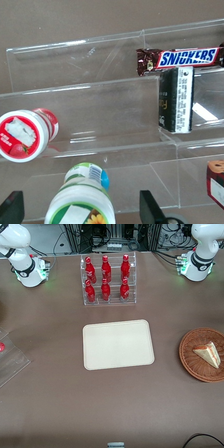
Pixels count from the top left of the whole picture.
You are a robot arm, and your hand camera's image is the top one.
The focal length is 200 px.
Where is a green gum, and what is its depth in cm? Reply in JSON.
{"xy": [79, 217], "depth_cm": 14.6}
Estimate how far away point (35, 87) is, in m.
0.367
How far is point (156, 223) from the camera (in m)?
0.103
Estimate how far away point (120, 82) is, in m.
0.287
